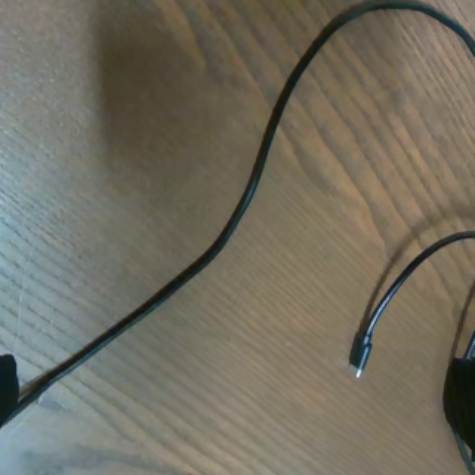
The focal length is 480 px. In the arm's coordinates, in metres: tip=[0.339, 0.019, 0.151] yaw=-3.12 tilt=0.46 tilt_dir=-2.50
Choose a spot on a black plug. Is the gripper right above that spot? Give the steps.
Black plug: pixel (360, 351)
Going straight down, the gripper lands at: (111, 218)
Offset right in the picture ≈ 0.156 m
Offset up in the picture ≈ -0.100 m
Picture right, in the arm's axes = (cos(yaw), sin(yaw)) = (cos(-3.12), sin(-3.12)) = (-1.000, -0.022)
Picture up, in the arm's axes = (-sin(yaw), cos(yaw)) = (0.022, -1.000)
Move = offset right · picture right + offset up · picture up = 0.156 · (-1.000, -0.022) + (-0.100) · (0.022, -1.000) = (-0.158, 0.097) m
New position = tip + move = (0.339, 0.019) + (-0.158, 0.097) = (0.181, 0.116) m
Distance to move = √((-0.158)² + 0.097²) = 0.185 m
Lined up (within 0.02 m)? 0.185 ≥ 0.02, so no
